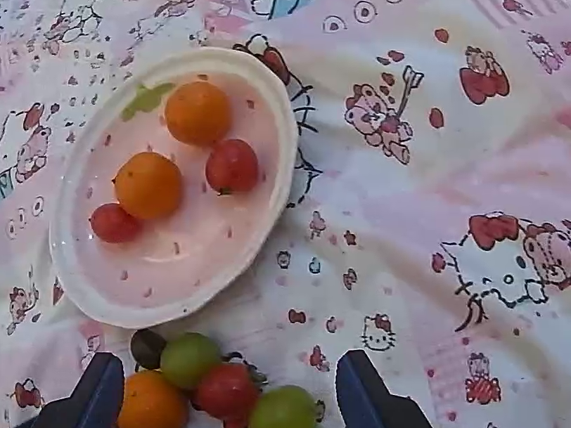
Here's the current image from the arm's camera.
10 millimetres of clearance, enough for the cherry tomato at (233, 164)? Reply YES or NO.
NO
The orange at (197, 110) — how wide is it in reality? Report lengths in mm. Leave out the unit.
44
